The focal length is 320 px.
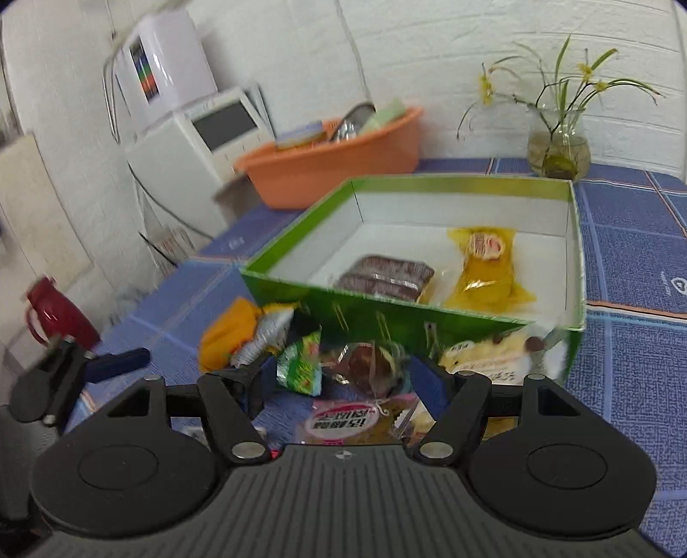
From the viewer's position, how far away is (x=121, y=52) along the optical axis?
0.526m

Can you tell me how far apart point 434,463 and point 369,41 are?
2.253 feet

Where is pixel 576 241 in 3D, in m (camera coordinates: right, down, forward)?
(0.180, -0.029, 0.201)

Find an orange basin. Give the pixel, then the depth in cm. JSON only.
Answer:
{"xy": [335, 158], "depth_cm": 42.5}

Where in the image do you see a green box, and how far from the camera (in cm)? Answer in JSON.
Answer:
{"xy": [434, 326], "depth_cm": 19.1}

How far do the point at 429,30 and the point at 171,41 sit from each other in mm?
586

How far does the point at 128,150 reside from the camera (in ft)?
2.484

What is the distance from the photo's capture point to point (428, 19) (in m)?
0.427

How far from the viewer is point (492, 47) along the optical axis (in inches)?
16.05

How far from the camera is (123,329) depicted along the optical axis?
16.45 inches

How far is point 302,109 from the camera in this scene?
69.5cm

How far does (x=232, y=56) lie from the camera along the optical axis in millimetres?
663

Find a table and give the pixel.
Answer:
[635, 257]

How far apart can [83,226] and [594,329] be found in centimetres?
120.8

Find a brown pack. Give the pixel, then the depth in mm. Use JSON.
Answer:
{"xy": [386, 277], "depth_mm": 284}

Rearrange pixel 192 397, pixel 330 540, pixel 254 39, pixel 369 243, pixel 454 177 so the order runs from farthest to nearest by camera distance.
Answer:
pixel 254 39 > pixel 369 243 > pixel 454 177 > pixel 192 397 > pixel 330 540

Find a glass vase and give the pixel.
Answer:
(558, 150)

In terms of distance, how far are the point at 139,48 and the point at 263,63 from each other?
1.099 feet

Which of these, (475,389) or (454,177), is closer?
(475,389)

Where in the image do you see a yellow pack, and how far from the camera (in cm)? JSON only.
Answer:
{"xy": [487, 268], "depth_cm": 24.3}

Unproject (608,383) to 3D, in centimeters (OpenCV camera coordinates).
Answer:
(18.9, 7.5, 16.2)

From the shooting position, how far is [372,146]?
0.416 m

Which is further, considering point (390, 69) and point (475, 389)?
point (390, 69)
